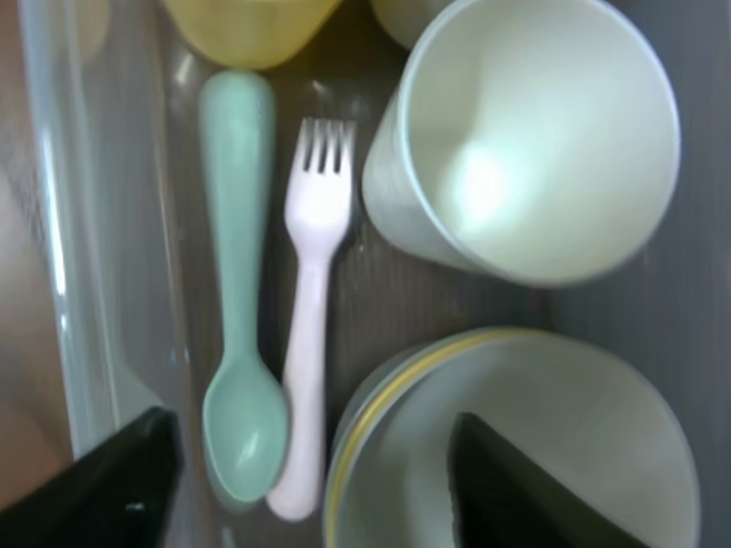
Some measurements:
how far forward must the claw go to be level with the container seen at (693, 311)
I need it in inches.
5.3

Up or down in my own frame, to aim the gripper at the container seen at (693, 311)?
down

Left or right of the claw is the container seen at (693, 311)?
right

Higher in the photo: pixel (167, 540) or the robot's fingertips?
the robot's fingertips

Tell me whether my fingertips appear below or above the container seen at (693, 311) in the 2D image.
below

